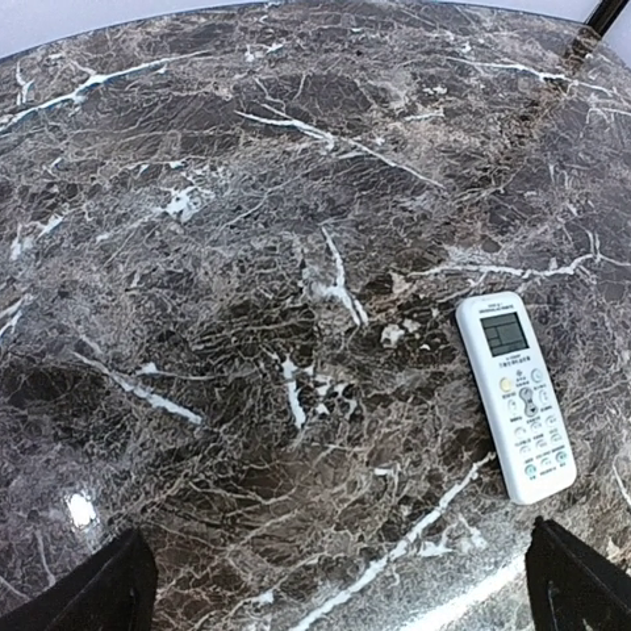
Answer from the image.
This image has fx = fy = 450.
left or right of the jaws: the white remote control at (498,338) right
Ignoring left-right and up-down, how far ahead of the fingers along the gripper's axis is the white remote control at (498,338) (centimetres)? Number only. 17.4
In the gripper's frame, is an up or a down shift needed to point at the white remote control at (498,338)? down
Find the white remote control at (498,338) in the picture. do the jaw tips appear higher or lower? lower
